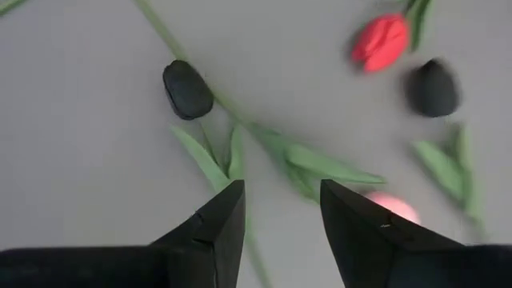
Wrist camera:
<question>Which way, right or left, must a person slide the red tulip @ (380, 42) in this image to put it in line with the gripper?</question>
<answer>Left.</answer>
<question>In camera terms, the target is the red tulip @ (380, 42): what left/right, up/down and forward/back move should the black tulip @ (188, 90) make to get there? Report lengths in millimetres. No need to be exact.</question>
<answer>Right 146 millimeters, up 40 millimeters, forward 9 millimeters.</answer>
